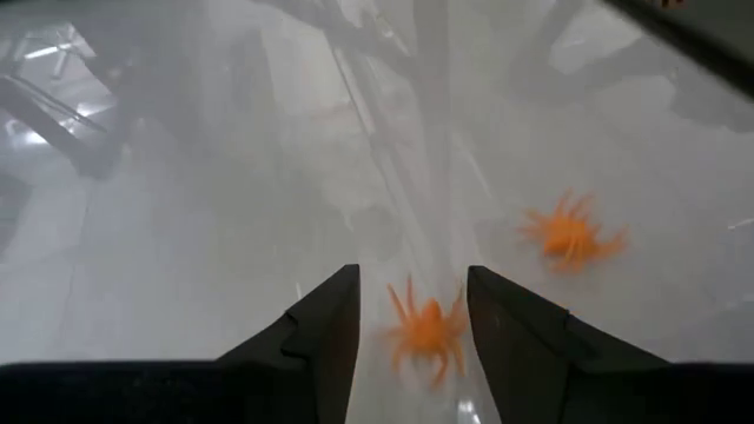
Work out how the tool tip must move in its own frame to touch the orange spider @ column 428, row 333. Round it. Tell me briefly.
=> 0 cm to the right, 2 cm down and 0 cm forward to get there.
